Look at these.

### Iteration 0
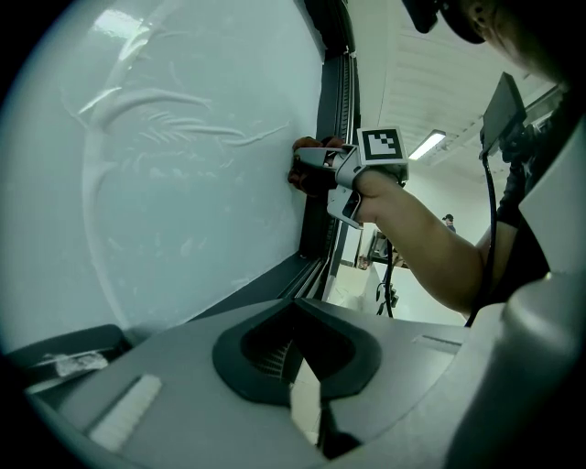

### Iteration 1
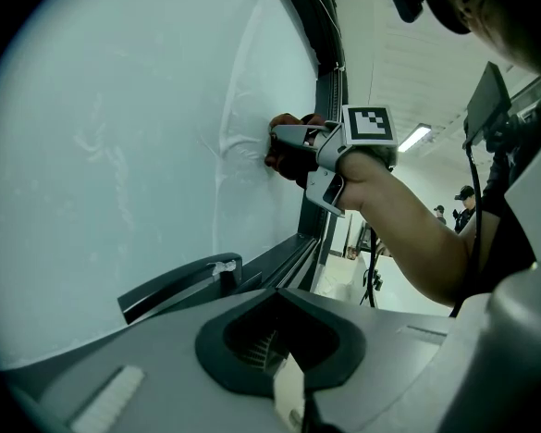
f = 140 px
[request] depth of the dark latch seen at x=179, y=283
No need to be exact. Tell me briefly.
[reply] Roughly 91 mm from the viewpoint.
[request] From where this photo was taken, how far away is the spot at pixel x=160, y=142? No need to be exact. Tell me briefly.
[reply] Maybe 98 mm.
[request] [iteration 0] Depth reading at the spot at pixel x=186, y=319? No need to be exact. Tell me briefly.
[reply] 114 mm from the camera.
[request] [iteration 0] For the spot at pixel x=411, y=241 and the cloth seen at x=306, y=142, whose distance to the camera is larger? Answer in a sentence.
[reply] The cloth seen at x=306, y=142 is farther.
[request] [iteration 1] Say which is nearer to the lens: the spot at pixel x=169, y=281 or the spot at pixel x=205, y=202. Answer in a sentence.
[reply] The nearer one is the spot at pixel x=169, y=281.
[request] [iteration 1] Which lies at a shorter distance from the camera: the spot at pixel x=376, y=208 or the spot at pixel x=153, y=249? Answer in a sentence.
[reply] The spot at pixel x=153, y=249 is the nearer one.
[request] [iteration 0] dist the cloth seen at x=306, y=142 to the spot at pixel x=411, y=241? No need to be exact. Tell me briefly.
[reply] 239 mm
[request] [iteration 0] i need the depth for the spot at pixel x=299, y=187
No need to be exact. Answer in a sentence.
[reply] It's about 272 mm away.
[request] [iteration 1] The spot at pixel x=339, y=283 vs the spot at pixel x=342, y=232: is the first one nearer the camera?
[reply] Yes
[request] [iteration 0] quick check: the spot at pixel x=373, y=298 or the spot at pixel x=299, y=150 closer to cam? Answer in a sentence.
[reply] The spot at pixel x=299, y=150 is nearer.
